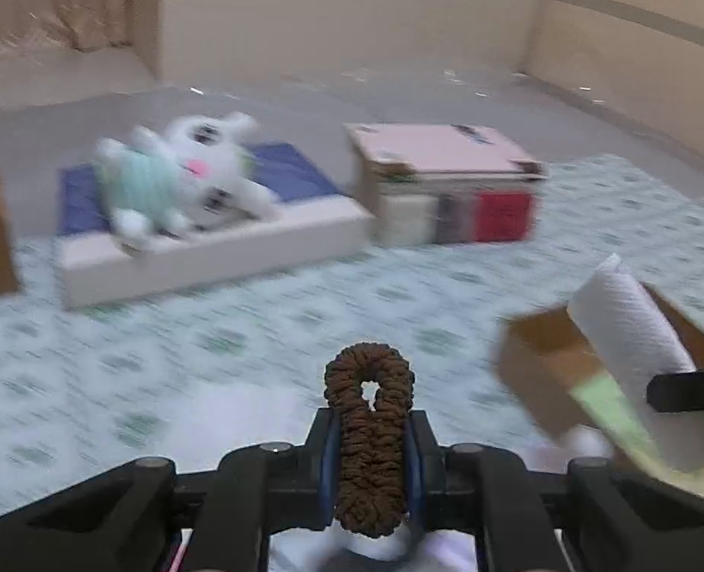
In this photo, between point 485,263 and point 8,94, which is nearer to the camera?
point 485,263

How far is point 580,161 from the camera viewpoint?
1.10 m

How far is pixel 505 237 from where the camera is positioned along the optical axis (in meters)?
0.76

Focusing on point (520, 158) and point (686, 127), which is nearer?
point (520, 158)

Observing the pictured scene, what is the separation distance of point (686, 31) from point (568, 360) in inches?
49.53

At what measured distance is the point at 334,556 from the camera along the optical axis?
34.4 cm

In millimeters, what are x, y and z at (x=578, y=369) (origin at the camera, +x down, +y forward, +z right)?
(85, 543, 229)

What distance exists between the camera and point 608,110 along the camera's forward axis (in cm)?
151.8

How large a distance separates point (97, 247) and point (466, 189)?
449 millimetres

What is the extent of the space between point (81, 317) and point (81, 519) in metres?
0.53

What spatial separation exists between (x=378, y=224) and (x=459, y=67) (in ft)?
3.88

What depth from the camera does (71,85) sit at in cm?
129.7

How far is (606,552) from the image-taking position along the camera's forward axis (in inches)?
2.60

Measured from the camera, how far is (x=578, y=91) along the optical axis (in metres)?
1.63

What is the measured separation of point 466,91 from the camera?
4.787 ft

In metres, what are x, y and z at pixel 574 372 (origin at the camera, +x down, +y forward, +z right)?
(0.087, 0.540, 0.224)

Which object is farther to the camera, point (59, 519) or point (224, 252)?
point (224, 252)

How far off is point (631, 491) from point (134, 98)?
1.28 m

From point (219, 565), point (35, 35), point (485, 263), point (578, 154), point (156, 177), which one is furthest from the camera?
point (35, 35)

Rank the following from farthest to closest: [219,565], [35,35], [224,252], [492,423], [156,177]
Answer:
1. [35,35]
2. [224,252]
3. [156,177]
4. [492,423]
5. [219,565]

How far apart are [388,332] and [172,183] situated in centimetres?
26.8

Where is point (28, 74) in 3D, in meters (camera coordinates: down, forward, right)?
(-0.631, 1.429, -0.978)

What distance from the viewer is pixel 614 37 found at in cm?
147.2
